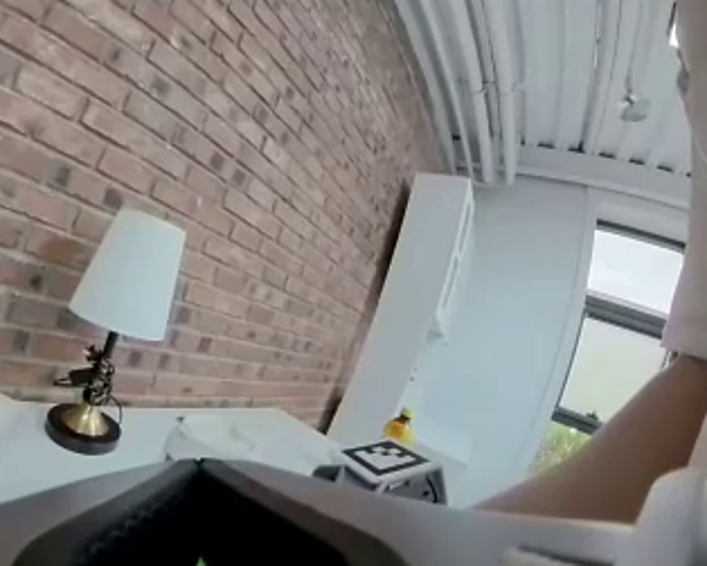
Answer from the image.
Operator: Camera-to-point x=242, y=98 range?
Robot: 28.5in.
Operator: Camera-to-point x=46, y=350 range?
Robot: 16.1in.
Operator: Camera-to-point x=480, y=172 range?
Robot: 115.2in.
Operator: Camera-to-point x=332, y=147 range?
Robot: 44.7in.
